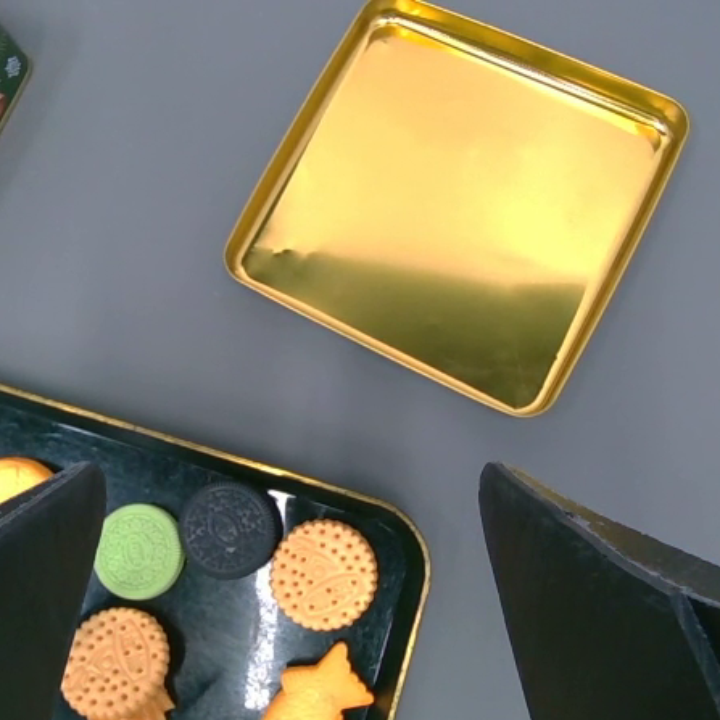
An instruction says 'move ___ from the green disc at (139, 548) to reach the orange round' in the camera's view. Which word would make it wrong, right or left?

left

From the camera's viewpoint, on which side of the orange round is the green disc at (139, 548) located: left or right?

left

